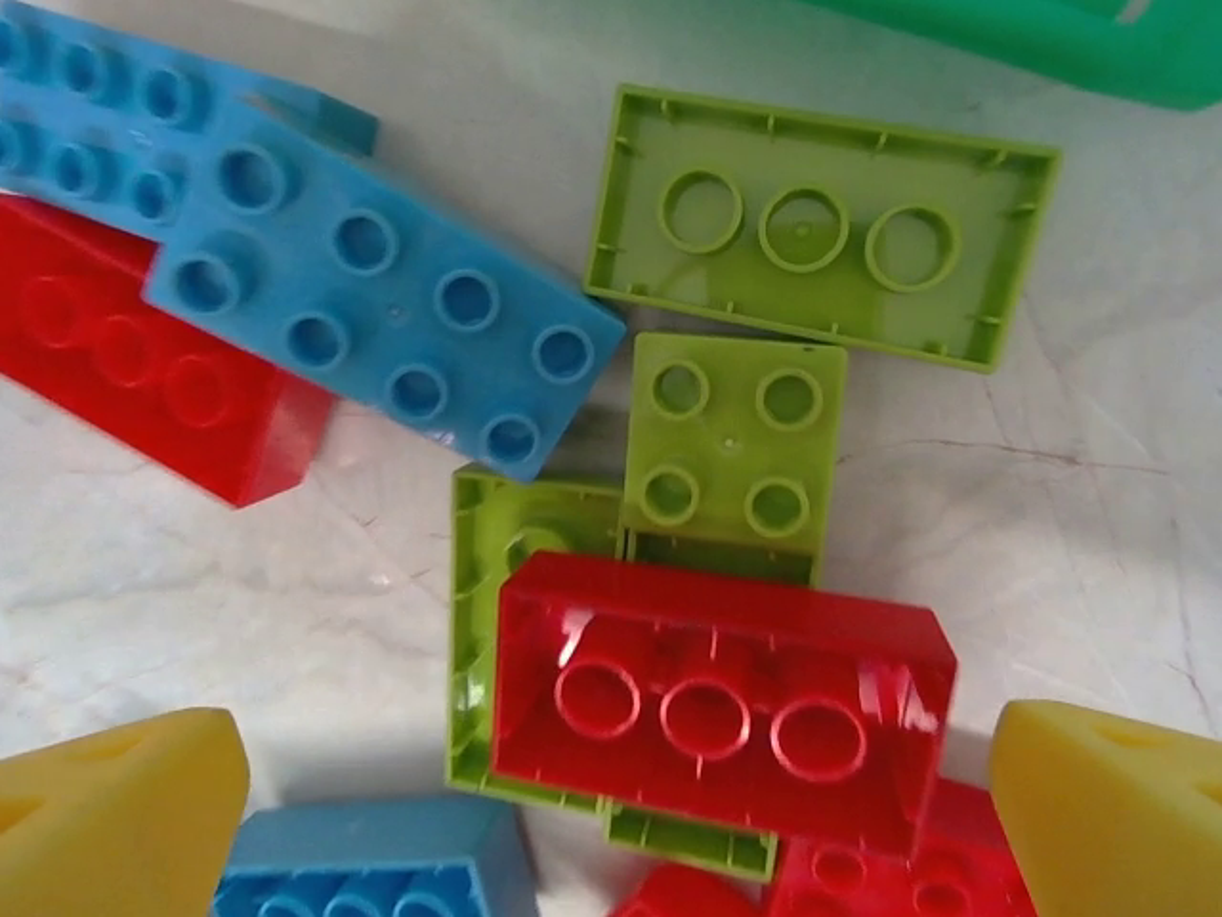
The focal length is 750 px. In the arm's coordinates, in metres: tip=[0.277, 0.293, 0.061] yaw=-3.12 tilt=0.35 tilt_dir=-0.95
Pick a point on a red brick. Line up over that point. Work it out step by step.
Red brick: at (724, 700)
Spot straight below the gripper: (636, 682)
Error right in the image ≈ 0.013 m
Error up in the image ≈ -0.003 m
Image right, in the arm's axes = (cos(yaw), sin(yaw)) = (cos(-3.12), sin(-3.12)) = (-1.000, -0.022)
Image up, in the arm's axes = (-sin(yaw), cos(yaw)) = (0.022, -1.000)
Move = error right × image right + error up × image up = 0.013 × (-1.000, -0.022) + (-0.003) × (0.022, -1.000) = (-0.013, 0.003) m
New position = tip + move = (0.277, 0.293) + (-0.013, 0.003) = (0.264, 0.296) m
Length of the move = √((-0.013)² + 0.003²) = 0.013 m
Lined up before moving (within 0.02 m)? 0.013 < 0.02, so yes
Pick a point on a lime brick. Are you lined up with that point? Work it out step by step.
Lime brick: at (478, 652)
Spot straight below the gripper: (636, 682)
Error right in the image ≈ -0.036 m
Error up in the image ≈ -0.011 m (measured parallel to the ground, though from here the point appears above the landing spot)
Image right, in the arm's axes = (cos(yaw), sin(yaw)) = (cos(-3.12), sin(-3.12)) = (-1.000, -0.022)
Image up, in the arm's axes = (-sin(yaw), cos(yaw)) = (0.022, -1.000)
Move = error right × image right + error up × image up = -0.036 × (-1.000, -0.022) + (-0.011) × (0.022, -1.000) = (0.036, 0.012) m
New position = tip + move = (0.277, 0.293) + (0.036, 0.012) = (0.313, 0.305) m
Length of the move = √(0.036² + 0.012²) = 0.038 m
Lined up (within 0.02 m)? 0.038 ≥ 0.02, so no
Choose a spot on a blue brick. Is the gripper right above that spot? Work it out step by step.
Blue brick: at (384, 306)
Spot straight below the gripper: (636, 682)
Error right in the image ≈ -0.038 m
Error up in the image ≈ 0.054 m
Image right, in the arm's axes = (cos(yaw), sin(yaw)) = (cos(-3.12), sin(-3.12)) = (-1.000, -0.022)
Image up, in the arm's axes = (-sin(yaw), cos(yaw)) = (0.022, -1.000)
Move = error right × image right + error up × image up = -0.038 × (-1.000, -0.022) + 0.054 × (0.022, -1.000) = (0.039, -0.053) m
New position = tip + move = (0.277, 0.293) + (0.039, -0.053) = (0.316, 0.240) m
Length of the move = √(0.039² + (-0.053)²) = 0.066 m
Lined up (within 0.02 m)? 0.066 ≥ 0.02, so no
